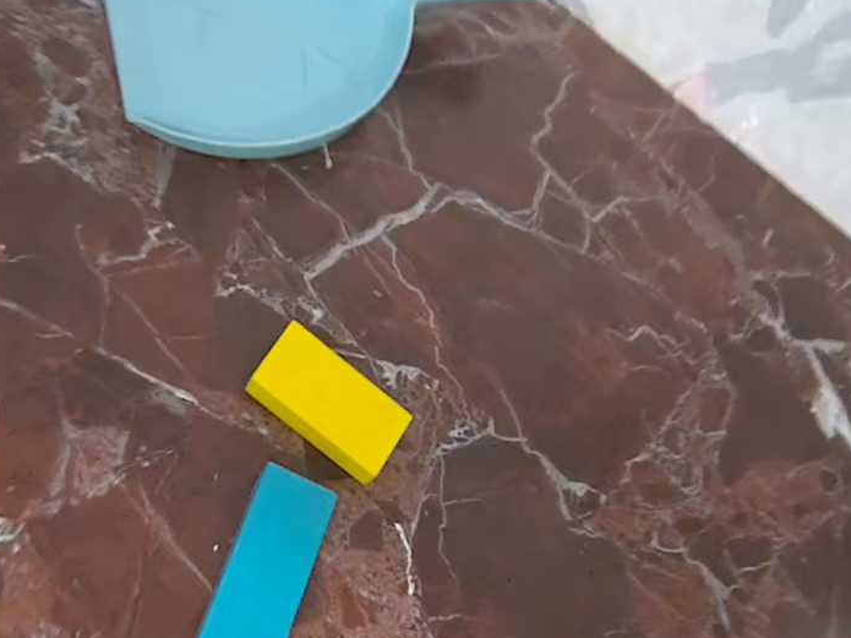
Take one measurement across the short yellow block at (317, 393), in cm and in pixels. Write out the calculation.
Physical size ≈ 6.0 cm
Opposite edges: (268, 354), (391, 451)
Apparent size = √((391 − 268)² + (451 − 354)²) = 157 px
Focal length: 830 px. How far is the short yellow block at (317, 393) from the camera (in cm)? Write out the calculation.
Distance from the camera = focal length × physical size ÷ apparent size = 830 × 6.0 ÷ 157 = 31.7 cm
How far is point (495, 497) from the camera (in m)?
0.352
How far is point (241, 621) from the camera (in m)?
0.293
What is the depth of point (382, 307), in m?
0.357
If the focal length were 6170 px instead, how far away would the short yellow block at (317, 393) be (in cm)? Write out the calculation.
Distance from the camera = focal length × physical size ÷ apparent size = 6170 × 6.0 ÷ 157 = 235.8 cm
